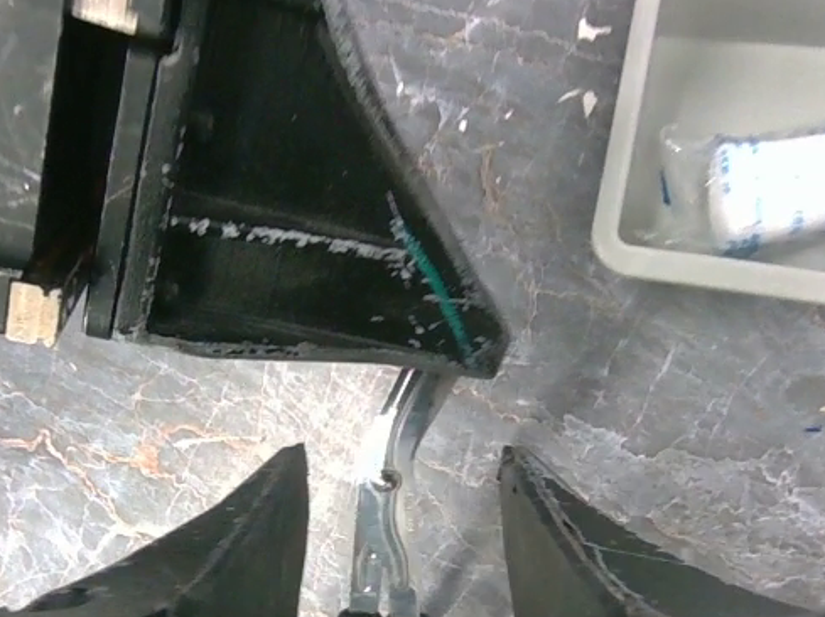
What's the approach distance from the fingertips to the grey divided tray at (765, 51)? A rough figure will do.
approximately 14 cm
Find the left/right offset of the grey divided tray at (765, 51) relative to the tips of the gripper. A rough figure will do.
11 cm right
